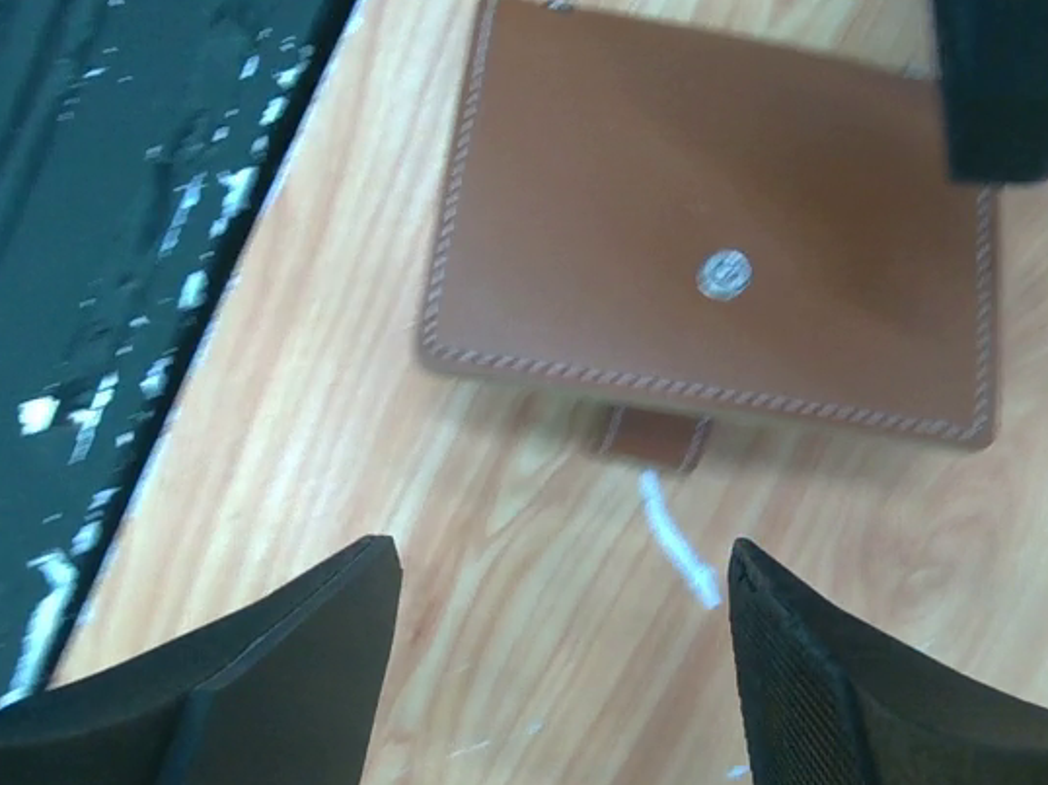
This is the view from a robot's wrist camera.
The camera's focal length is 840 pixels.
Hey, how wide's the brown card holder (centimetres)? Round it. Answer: About 10 centimeters
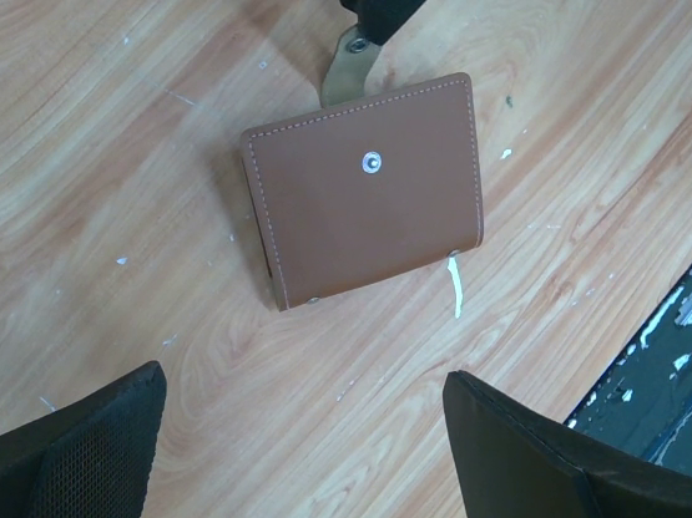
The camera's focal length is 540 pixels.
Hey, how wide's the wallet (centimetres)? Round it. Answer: About 10 centimeters
